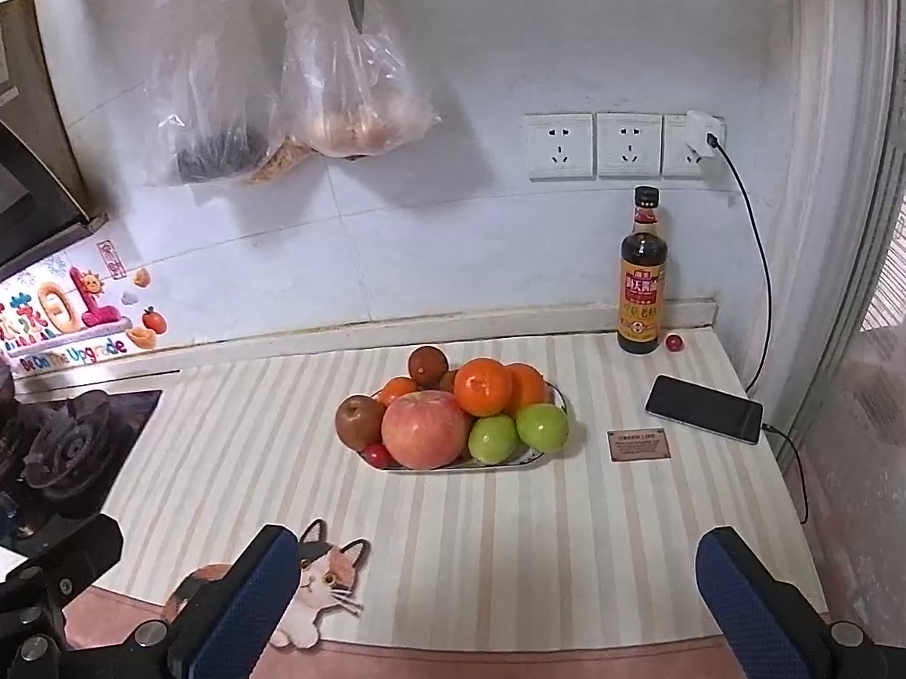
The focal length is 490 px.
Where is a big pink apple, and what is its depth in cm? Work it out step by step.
Pixel: (423, 429)
Edge pixels: (382, 439), (469, 421)
Size in the image = sqrt((469 - 382)**2 + (439 - 421)**2) = 89 px
Actual size ~ 9.9 cm
Distance from the camera = focal length * actual size / size in the image = 490 * 9.9 / 89 = 54.5 cm
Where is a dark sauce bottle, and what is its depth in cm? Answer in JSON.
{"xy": [641, 278], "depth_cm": 61.4}
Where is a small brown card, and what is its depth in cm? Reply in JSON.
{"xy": [639, 444], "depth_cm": 58.2}
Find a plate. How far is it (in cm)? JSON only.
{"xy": [532, 457], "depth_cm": 57.0}
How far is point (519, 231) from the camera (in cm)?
64.8
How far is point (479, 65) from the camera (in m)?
0.482
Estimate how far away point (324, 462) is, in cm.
61.3
